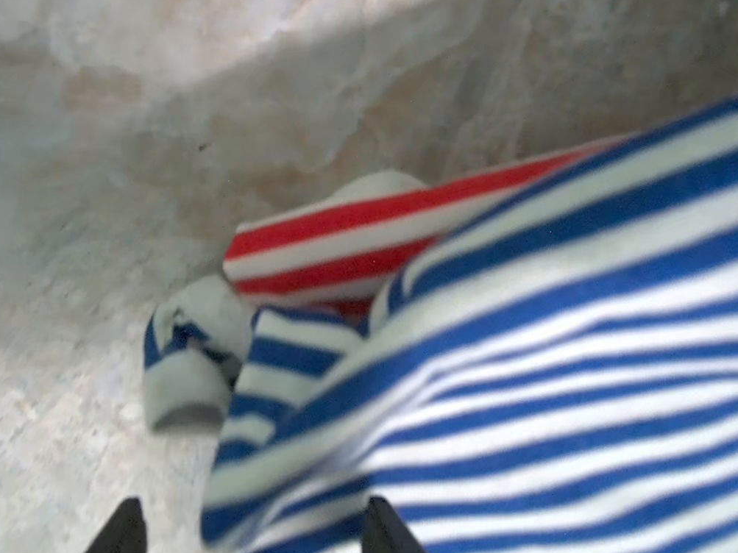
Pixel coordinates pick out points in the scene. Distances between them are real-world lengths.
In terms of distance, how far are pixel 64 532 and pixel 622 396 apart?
13.9cm

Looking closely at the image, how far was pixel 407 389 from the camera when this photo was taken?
88 millimetres

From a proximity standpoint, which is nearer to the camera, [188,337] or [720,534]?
[188,337]

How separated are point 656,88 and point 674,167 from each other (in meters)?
0.044

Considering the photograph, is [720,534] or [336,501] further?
[720,534]

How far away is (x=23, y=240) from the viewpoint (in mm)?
98

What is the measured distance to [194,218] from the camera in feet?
0.349

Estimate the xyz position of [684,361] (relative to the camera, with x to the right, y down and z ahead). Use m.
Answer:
(0.055, 0.014, 0.108)

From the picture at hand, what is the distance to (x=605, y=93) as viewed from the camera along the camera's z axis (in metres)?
0.120

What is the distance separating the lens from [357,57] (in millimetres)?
104

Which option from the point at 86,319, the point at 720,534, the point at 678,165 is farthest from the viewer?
the point at 720,534

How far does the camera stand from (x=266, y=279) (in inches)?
3.94

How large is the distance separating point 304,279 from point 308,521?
0.144ft

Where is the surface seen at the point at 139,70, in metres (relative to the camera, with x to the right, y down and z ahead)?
(-0.048, -0.040, 0.093)

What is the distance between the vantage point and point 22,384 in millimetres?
109

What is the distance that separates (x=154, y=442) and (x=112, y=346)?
28 millimetres

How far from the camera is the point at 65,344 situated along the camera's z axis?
4.27 inches

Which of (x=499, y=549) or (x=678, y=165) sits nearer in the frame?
(x=678, y=165)

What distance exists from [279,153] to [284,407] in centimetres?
5.0

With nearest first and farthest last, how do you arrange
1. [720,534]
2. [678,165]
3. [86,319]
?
[678,165]
[86,319]
[720,534]

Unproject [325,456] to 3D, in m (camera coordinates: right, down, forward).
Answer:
(-0.008, 0.029, 0.088)

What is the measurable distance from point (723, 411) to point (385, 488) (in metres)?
0.069

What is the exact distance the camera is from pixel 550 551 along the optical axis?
5.01 inches
